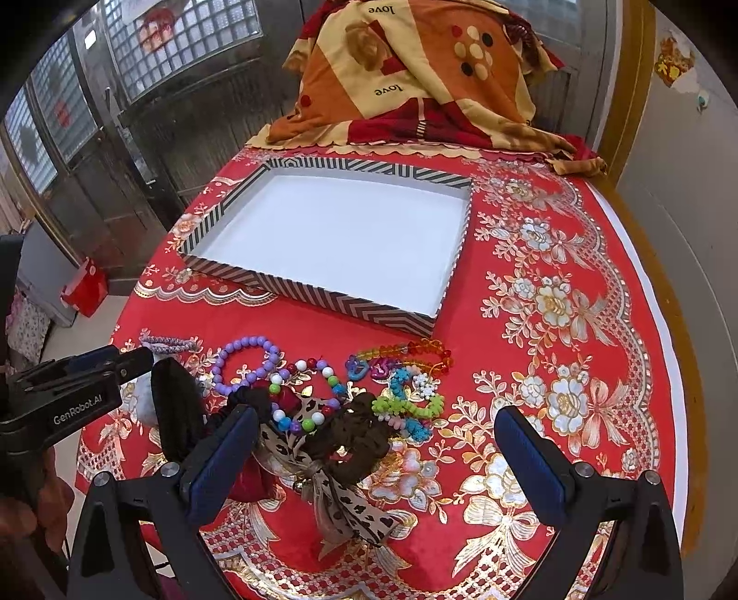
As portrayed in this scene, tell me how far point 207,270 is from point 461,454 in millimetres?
335

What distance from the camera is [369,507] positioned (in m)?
0.165

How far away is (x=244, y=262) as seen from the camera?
1.037 feet

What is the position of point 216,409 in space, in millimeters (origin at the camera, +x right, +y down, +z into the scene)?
(-145, 76, 229)

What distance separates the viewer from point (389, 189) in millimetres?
362

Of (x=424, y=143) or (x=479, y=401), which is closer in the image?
(x=479, y=401)

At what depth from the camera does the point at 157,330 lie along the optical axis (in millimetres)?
283

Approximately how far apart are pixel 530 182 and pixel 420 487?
46.6 centimetres

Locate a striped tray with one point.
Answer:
(222, 273)

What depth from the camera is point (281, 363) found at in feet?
0.812

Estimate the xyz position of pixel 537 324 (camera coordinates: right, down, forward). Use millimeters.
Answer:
(163, -3, 247)

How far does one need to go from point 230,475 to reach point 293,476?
0.135 m

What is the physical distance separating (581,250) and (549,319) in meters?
0.142

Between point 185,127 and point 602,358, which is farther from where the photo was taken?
point 185,127

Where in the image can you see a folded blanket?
(415,83)

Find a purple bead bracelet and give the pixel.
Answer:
[245,365]

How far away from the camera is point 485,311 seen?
0.259 m

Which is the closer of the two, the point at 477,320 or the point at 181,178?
the point at 477,320

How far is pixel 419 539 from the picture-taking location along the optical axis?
16.6 cm

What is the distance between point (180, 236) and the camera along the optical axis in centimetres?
36.4
